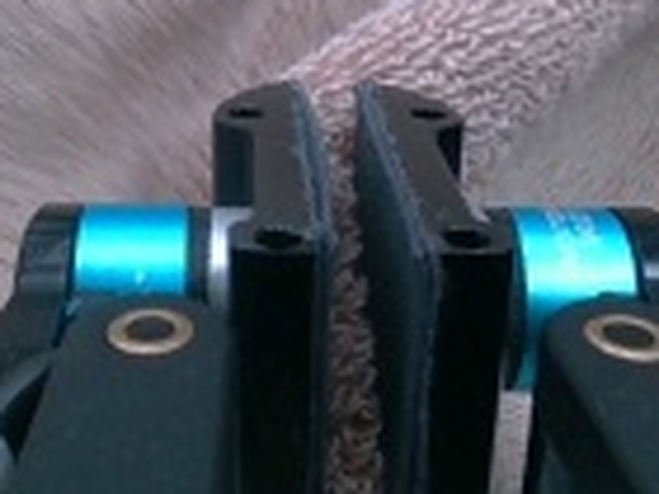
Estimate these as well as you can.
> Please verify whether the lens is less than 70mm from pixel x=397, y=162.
no
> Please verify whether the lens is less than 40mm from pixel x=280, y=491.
no
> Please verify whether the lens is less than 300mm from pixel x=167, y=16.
yes
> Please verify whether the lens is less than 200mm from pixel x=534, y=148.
yes
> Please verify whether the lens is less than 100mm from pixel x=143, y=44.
no
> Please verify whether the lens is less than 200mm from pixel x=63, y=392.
yes
